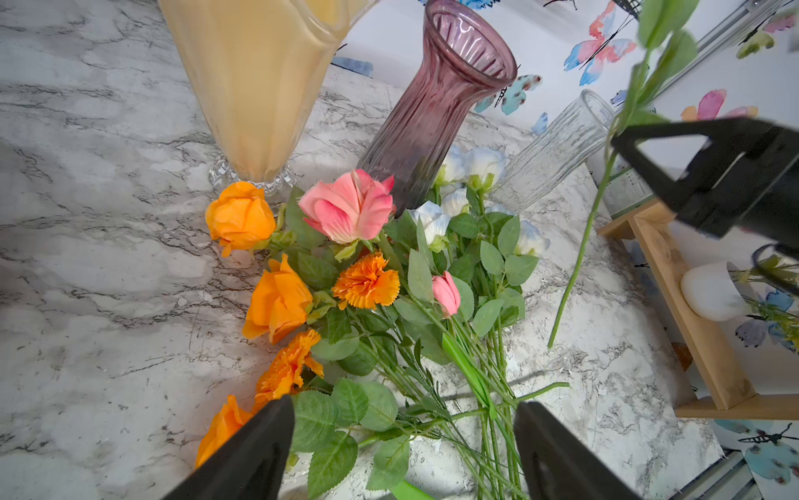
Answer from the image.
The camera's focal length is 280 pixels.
> Quick one, camera's view: which side of the purple vase is closer to the gripper, left or right?
Left
> If I'm facing the camera, should I look to my left or right of the orange rose at <239, 217> to find the orange marigold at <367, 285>?
Left
> Is the orange rose at <239, 217> more or less of a hazard to an arm working on the right side of the view than to one on the left?
Less
> Which has less clearance from the photo's top edge, the orange marigold or the purple vase?
The purple vase
> If a horizontal line swept down the image from its top edge, which would it touch first, the purple vase or the orange rose at <239, 217>?
The purple vase
